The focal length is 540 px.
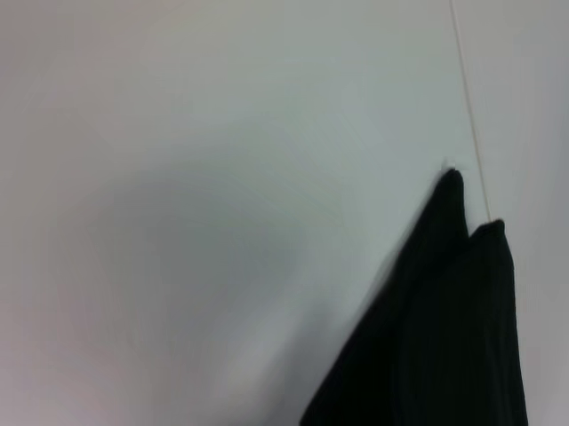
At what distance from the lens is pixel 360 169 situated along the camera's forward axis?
0.738ft

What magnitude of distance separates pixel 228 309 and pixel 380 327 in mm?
95

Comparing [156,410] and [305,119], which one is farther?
[305,119]

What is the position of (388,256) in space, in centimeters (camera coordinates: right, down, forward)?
(5.0, 1.8, 24.7)

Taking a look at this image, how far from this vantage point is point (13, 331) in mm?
113

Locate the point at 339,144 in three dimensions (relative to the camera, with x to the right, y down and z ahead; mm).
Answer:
(24, -28, 212)

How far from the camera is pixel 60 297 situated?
0.393ft

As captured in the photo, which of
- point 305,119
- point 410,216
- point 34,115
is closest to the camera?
point 34,115

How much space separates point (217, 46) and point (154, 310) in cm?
7.7

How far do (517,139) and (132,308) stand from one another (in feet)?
1.19

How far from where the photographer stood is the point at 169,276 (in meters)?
0.14

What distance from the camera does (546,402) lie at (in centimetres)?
51.1

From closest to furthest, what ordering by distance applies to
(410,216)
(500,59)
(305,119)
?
(305,119), (410,216), (500,59)

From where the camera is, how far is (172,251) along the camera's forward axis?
0.14 m

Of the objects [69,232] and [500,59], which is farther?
[500,59]

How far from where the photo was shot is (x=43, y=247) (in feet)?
0.38

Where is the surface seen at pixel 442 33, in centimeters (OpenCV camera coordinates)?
(8.7, -9.8, 29.1)

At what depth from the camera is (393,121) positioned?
24.8 cm

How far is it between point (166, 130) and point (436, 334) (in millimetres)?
189

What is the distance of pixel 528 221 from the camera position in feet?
1.46

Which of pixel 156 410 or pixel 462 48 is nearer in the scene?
pixel 156 410

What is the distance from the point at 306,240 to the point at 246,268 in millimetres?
33
